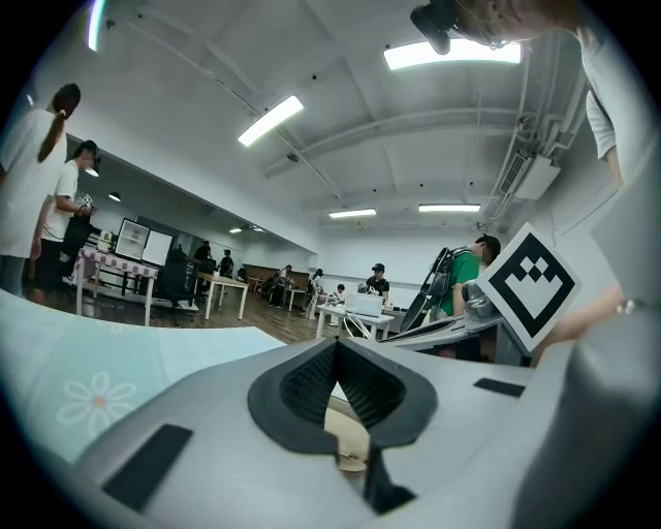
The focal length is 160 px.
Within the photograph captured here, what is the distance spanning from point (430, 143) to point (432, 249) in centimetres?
257.8

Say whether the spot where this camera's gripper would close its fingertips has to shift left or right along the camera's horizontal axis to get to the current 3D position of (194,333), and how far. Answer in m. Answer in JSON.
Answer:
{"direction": "left", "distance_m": 0.485}

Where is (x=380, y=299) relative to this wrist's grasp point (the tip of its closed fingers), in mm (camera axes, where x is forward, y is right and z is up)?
(1597, 537, -362)

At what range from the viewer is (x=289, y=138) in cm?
239.5

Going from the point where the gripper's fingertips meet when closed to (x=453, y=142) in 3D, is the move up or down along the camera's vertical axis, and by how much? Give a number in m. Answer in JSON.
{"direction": "up", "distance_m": 1.939}

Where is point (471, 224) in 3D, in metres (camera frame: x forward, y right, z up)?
(3.052, 3.431, 0.941)

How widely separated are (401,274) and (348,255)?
1.66m

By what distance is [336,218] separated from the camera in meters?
4.87

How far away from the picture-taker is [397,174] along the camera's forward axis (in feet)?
8.92

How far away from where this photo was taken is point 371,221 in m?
4.26

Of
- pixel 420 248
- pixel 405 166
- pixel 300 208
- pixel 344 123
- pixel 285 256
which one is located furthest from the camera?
pixel 285 256

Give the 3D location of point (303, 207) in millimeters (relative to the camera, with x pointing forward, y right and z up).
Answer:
(4502, -890, 1676)

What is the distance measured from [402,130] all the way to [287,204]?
10.764ft

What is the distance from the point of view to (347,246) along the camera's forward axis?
4.86 metres

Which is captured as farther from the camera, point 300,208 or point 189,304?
point 300,208

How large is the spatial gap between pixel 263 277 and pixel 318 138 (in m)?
5.05

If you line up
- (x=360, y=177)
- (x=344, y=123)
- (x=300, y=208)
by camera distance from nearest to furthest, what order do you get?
1. (x=344, y=123)
2. (x=360, y=177)
3. (x=300, y=208)

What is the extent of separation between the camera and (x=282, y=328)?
9.637 feet

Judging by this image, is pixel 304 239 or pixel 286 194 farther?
pixel 304 239

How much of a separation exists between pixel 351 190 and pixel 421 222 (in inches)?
76.82

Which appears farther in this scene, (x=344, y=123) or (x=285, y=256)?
(x=285, y=256)

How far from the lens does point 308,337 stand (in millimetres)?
2695

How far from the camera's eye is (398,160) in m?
2.42

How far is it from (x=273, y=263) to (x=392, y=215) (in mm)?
4559

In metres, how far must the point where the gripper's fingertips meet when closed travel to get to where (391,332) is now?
4.16

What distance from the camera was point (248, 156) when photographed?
113.04 inches

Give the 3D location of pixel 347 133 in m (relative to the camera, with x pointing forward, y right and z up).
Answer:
(2.009, 0.230, 2.002)
